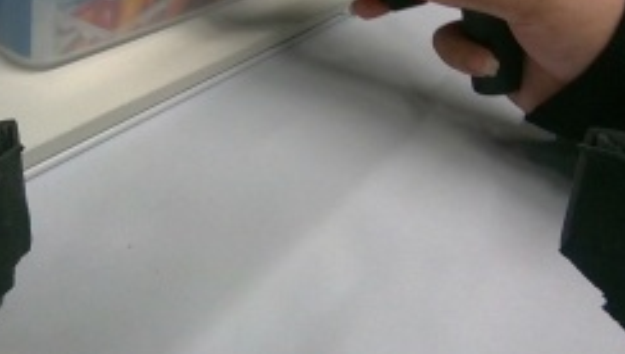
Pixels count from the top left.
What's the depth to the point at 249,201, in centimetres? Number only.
22.1
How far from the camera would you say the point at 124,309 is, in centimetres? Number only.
17.2
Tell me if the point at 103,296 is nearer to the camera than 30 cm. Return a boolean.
True
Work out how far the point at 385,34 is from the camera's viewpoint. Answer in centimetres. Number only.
35.8
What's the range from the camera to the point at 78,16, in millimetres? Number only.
203
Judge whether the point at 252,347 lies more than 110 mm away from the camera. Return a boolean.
True
